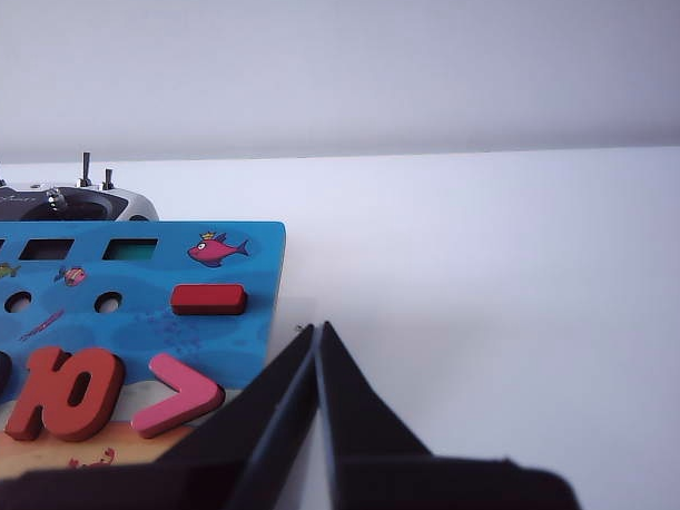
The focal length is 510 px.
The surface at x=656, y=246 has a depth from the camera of 34 cm.
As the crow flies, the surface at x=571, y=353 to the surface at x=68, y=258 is 26 cm.
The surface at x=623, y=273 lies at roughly 32 cm from the camera.
